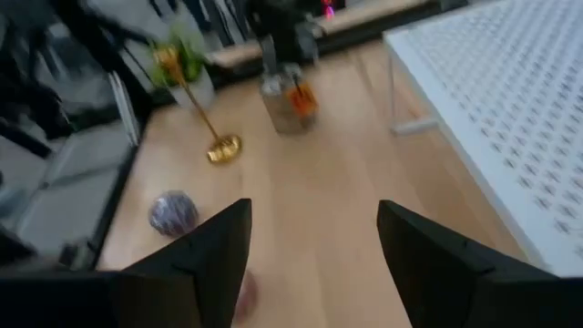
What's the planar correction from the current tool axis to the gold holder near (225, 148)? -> The sideways and vertical offset from the gripper's axis to the gold holder near (225, 148) is 12.6 centimeters left and 10.3 centimeters down.
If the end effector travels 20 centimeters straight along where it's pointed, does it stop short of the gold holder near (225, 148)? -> Yes.
